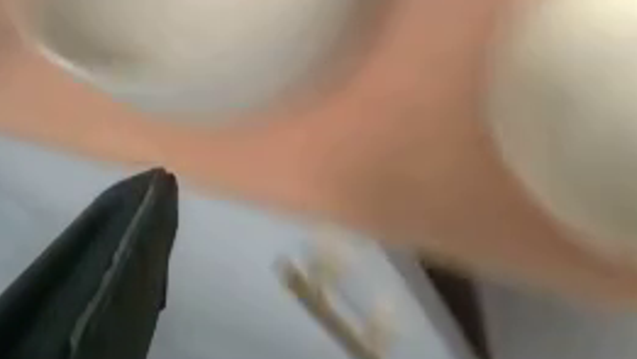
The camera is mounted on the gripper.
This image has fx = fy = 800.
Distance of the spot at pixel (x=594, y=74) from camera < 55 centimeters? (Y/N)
Y
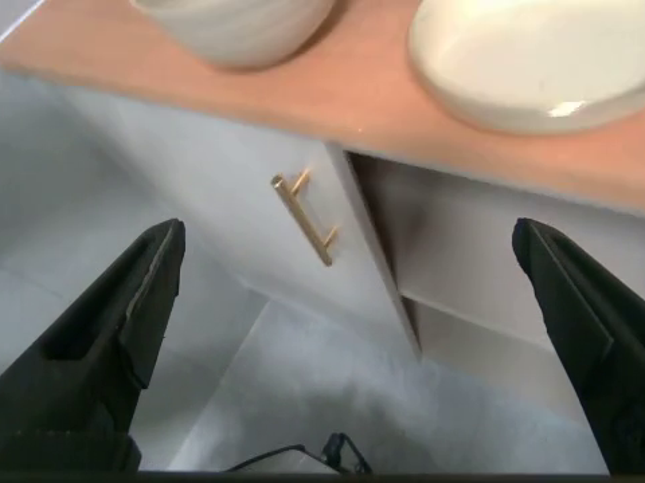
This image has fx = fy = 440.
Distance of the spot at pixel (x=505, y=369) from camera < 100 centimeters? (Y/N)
Y
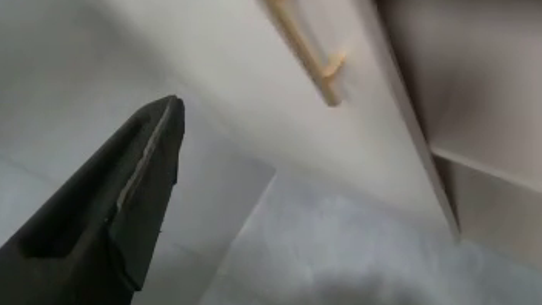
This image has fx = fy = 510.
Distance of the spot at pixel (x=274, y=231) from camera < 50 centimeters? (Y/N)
N
